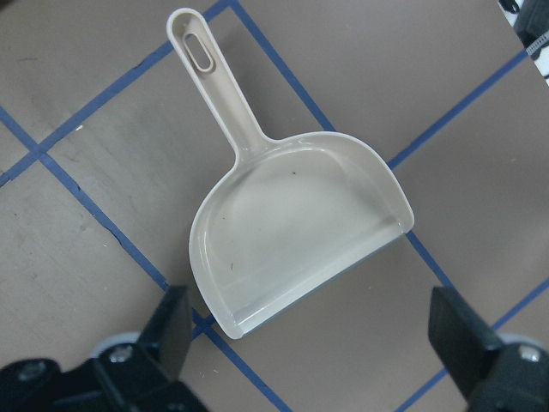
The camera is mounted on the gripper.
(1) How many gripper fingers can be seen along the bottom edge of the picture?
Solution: Two gripper fingers can be seen.
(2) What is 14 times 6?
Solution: 84
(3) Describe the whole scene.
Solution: A light-coloured plastic dustpan lies on a dull grey-brown surface marked with crossing blue lines. Dark gripper fingers reach in from the bottom corners, and part of a dark object shows at the top right.
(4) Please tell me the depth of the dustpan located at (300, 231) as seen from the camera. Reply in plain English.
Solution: About 0.419 metres from the camera.
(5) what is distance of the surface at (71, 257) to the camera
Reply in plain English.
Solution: Depth: 0.391 metres.
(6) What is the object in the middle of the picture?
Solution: A beige dustpan
